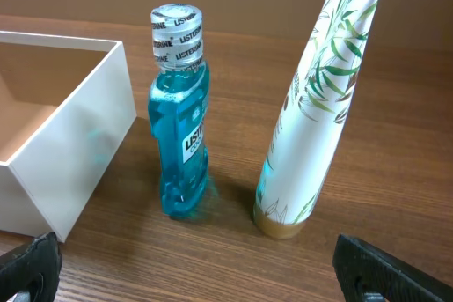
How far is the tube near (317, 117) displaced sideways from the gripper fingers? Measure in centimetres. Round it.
For the tube near (317, 117): 7 cm right.
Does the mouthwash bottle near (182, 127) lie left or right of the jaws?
Going by the photo, left.
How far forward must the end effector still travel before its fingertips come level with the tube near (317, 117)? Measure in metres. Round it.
Close to 0.09 m.
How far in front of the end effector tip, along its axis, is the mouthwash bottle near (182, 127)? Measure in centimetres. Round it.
The mouthwash bottle near (182, 127): 11 cm.
